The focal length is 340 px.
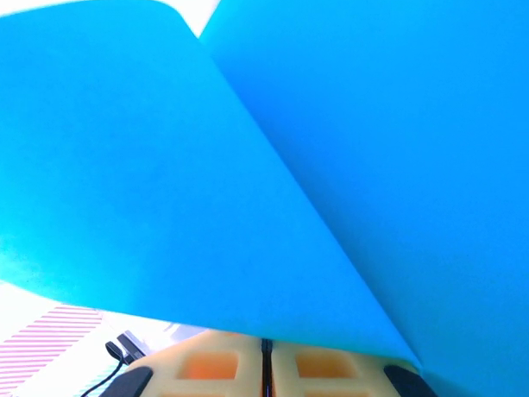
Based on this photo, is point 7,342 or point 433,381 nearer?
point 433,381

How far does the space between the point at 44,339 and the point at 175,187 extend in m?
0.723

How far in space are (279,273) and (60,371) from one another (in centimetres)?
75.5

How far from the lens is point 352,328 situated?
6.4 cm

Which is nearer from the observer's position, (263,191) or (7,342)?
(263,191)

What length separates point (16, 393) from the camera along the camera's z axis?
1.921ft

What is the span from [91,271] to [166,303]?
1.5 centimetres

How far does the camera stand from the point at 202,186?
62 millimetres

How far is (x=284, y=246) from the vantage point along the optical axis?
63 millimetres

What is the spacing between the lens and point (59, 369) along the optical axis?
24.77 inches

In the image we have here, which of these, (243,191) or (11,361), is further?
(11,361)

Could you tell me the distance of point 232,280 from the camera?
0.205 feet

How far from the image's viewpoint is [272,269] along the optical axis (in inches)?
2.46

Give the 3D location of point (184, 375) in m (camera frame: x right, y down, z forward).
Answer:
(-0.015, 0.034, 0.064)

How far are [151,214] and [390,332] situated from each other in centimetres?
5.0

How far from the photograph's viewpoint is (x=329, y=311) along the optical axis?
63mm

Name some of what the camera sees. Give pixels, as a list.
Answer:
- curved sheet (335, 149)

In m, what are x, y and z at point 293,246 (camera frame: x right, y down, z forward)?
(0.005, 0.009, 0.063)
